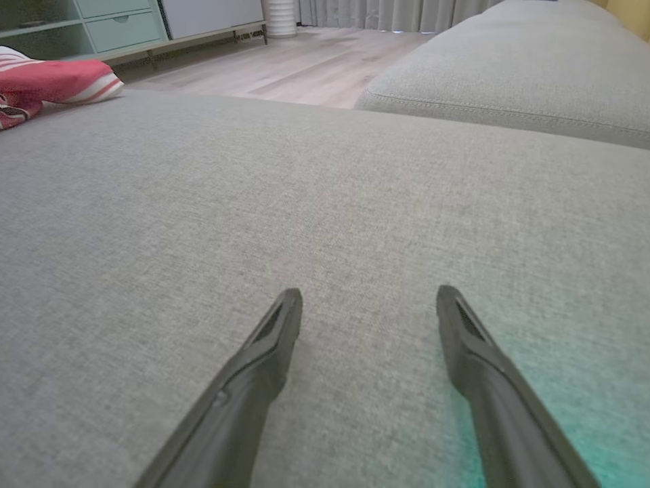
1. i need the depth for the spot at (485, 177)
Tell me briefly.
Measured from the camera, the spot at (485, 177) is 0.174 m away.
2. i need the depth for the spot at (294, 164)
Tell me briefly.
Measured from the camera, the spot at (294, 164) is 0.201 m away.
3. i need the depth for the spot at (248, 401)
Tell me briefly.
Measured from the camera, the spot at (248, 401) is 0.072 m away.
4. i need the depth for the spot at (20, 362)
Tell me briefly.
Measured from the camera, the spot at (20, 362) is 0.113 m away.
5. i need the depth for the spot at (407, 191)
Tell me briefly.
Measured from the camera, the spot at (407, 191) is 0.168 m away.
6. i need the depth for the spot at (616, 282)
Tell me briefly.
Measured from the camera, the spot at (616, 282) is 0.109 m away.
